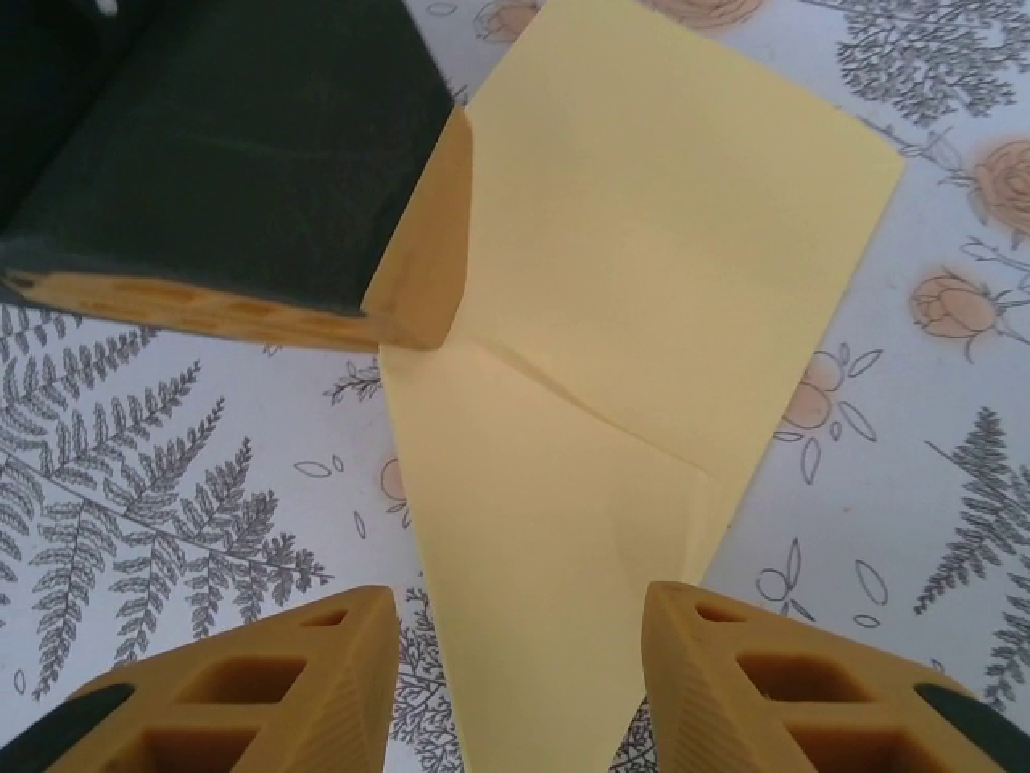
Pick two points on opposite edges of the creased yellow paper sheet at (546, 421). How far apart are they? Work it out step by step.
Real size ≈ 17.0 cm
Opposite edges: (440, 638), (729, 50)
Size in the image = √((729 - 440)² + (638 - 50)²) = 655 px
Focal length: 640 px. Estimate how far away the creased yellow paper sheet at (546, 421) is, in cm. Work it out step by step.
Distance from the camera = focal length × real size / size in the image = 640 × 17.0 / 655 = 16.6 cm
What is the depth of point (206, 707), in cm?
6.1
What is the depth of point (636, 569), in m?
0.140
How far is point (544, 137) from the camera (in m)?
0.170
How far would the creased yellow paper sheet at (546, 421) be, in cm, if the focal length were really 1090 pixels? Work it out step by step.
Distance from the camera = focal length × real size / size in the image = 1090 × 17.0 / 655 = 28.3 cm
